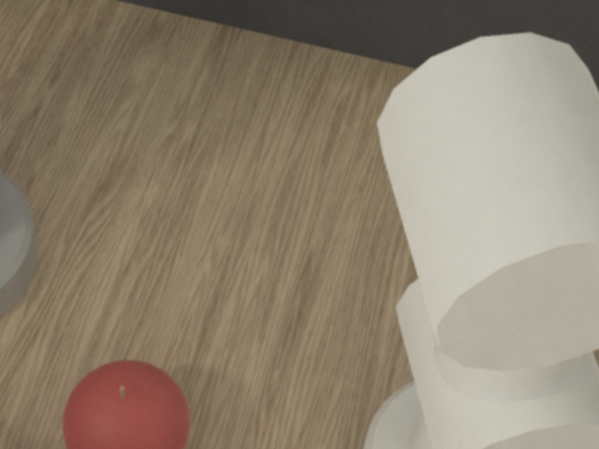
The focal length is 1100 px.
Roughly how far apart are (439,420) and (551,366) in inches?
2.78

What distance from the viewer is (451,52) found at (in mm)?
416

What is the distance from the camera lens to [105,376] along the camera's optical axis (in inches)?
24.23

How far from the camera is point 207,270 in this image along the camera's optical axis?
2.418ft

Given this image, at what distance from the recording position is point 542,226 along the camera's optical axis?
36.5 cm

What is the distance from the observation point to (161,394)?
0.613 metres

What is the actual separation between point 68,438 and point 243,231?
0.679ft

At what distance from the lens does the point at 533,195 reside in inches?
14.66

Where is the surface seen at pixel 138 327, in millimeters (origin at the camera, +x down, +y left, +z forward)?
(67, 104, 708)

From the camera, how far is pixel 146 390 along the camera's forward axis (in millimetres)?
610

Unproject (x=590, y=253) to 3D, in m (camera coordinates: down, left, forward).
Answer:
(0.010, -0.097, 0.367)

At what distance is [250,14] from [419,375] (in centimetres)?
40.8

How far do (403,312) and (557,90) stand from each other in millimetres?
190

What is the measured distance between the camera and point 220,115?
81.8 centimetres

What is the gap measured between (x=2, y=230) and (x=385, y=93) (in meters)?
0.309

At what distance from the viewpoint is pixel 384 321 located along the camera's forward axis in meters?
0.723

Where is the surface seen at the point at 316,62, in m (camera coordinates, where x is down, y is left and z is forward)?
(-0.126, -0.013, 0.856)

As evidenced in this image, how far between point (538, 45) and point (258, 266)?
0.361 m
